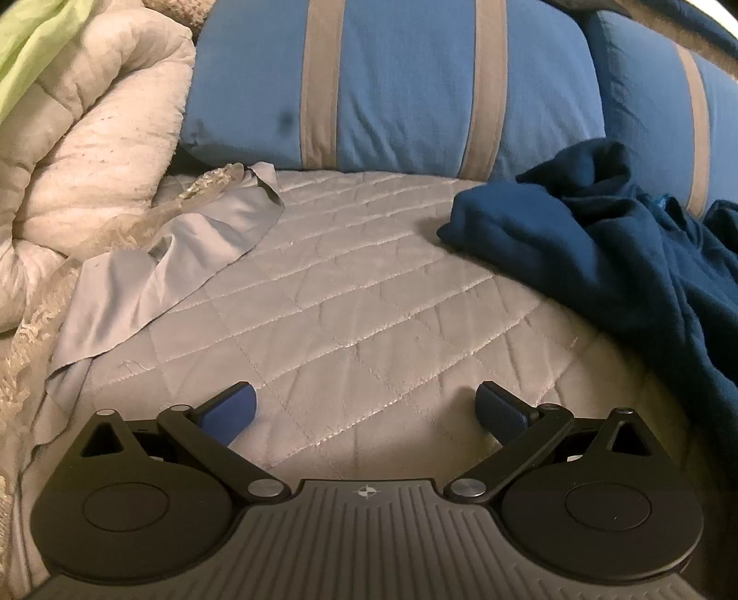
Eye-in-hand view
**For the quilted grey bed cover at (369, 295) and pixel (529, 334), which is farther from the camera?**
quilted grey bed cover at (369, 295)

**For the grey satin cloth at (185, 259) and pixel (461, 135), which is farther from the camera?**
pixel (461, 135)

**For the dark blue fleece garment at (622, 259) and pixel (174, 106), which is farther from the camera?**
pixel (174, 106)

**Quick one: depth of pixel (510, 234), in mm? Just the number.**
223

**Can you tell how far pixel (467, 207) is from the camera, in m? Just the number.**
0.249

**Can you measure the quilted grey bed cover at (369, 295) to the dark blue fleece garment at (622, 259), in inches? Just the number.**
6.5

